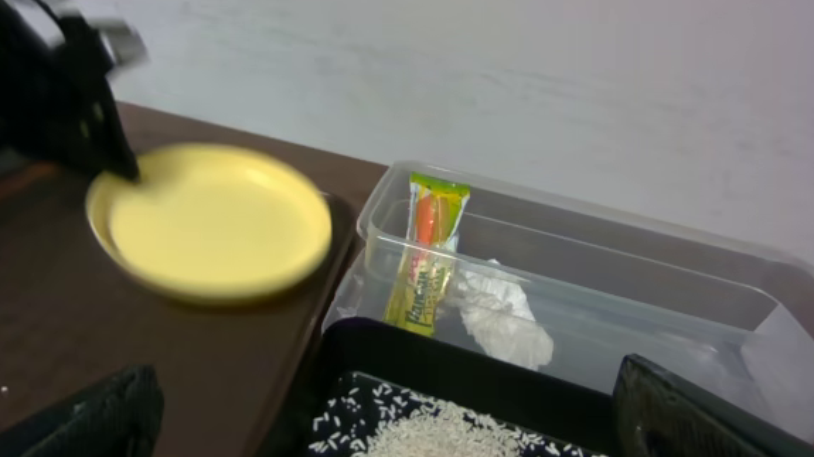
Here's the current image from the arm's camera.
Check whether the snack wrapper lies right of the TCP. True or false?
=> True.
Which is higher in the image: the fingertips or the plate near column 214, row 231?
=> The plate near column 214, row 231.
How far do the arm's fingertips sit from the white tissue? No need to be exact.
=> 25 cm.
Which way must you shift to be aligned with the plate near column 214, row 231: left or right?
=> Left.
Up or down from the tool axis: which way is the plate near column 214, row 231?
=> Down.
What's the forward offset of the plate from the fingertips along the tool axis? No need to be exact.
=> 28 cm.
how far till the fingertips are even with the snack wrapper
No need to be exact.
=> 26 cm.
